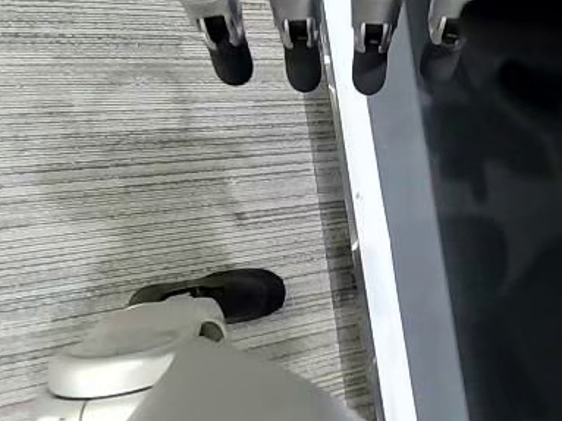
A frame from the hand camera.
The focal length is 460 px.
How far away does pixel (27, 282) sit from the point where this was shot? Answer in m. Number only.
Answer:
0.601
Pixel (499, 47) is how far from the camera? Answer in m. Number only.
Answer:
0.058
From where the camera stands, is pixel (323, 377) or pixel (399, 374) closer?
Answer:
pixel (399, 374)
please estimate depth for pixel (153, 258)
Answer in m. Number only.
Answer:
0.625
